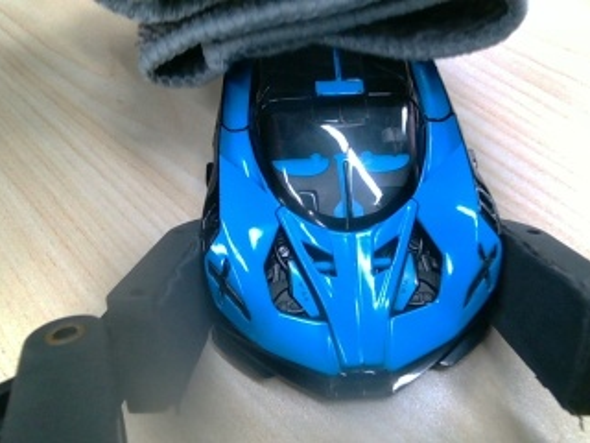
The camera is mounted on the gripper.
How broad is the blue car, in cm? 5.9 centimeters
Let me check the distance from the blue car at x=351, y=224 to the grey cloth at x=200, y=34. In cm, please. 5.7 centimeters
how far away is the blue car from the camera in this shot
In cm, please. 7.9 centimeters
